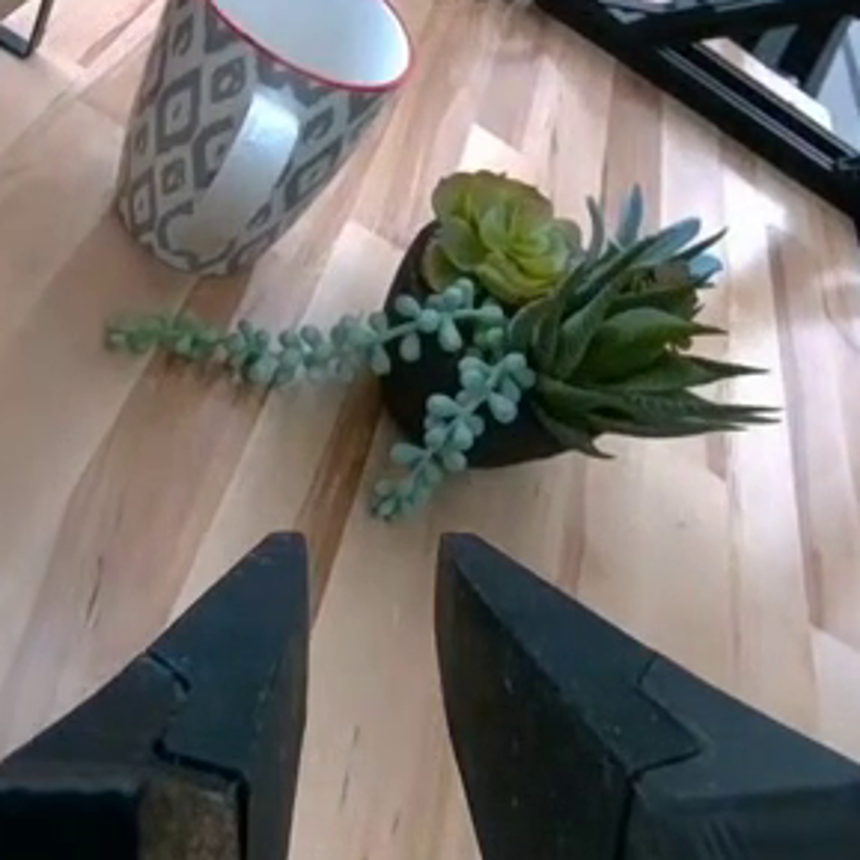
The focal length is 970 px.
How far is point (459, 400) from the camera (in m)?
0.319
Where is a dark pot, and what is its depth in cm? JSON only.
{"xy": [510, 444], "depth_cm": 33.7}
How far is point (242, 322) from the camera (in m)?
0.369
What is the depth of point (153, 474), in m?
0.315
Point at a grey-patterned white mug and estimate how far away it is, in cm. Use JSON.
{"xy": [278, 63], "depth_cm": 29.1}
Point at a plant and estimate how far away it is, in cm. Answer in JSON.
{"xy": [504, 248], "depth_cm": 34.2}
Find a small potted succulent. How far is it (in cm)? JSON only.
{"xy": [522, 343], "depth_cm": 32.2}
